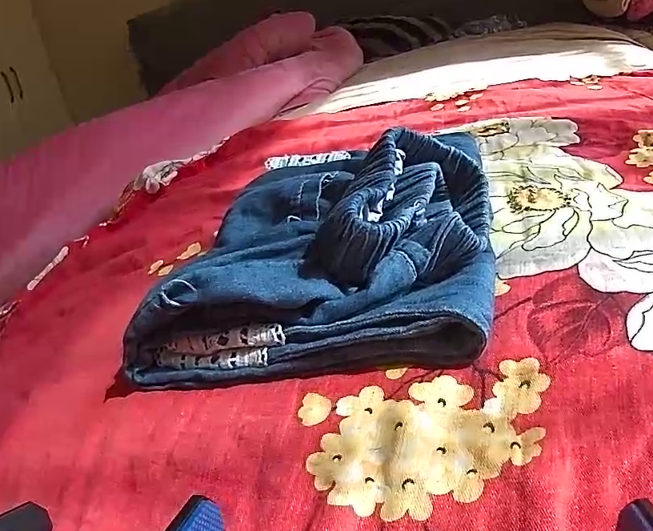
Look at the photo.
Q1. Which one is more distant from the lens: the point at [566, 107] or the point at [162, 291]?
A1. point at [566, 107]

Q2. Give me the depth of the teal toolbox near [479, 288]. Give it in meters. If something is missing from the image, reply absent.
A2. absent

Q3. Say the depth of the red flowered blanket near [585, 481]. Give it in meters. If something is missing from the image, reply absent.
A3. 0.121

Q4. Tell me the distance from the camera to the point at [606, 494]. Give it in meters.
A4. 0.114

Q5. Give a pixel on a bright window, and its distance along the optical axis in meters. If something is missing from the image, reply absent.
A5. absent

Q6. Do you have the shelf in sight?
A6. no

